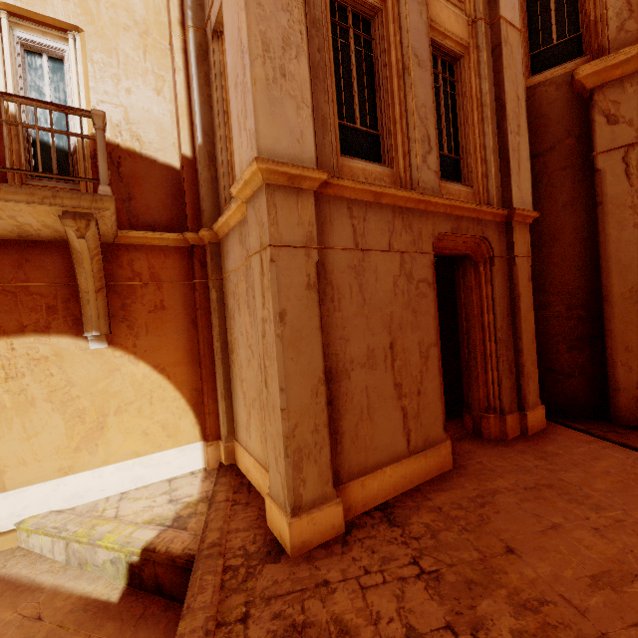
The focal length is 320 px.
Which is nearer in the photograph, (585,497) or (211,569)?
(211,569)

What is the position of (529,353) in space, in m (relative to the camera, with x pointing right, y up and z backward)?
(4.46, -0.73, -6.75)

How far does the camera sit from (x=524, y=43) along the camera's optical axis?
7.70m

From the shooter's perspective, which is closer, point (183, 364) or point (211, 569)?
point (211, 569)

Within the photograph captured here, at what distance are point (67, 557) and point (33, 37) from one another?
28.0 ft

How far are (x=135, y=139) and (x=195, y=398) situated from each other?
513 centimetres

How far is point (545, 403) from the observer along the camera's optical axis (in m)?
7.78

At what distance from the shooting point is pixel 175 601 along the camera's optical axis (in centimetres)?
405

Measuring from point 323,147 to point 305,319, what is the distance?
7.86 ft

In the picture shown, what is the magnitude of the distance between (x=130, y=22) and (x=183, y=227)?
391 cm

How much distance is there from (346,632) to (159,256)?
6.17 m

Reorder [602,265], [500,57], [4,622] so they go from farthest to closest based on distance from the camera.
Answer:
[602,265], [500,57], [4,622]

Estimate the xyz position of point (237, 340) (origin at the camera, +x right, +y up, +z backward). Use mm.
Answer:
(-1465, -387, -5754)

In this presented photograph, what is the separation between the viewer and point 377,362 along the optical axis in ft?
15.6

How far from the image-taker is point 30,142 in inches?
219

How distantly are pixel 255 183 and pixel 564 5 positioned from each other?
9283mm

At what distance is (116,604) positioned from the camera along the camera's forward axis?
13.4 feet

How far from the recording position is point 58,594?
424cm

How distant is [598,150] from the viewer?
266 inches

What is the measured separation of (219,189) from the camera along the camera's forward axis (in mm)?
6172

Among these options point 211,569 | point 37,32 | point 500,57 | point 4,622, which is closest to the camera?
point 211,569

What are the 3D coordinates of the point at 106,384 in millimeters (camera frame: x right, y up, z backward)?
(-3782, -1160, -5668)

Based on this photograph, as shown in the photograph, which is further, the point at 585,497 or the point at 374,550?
the point at 585,497
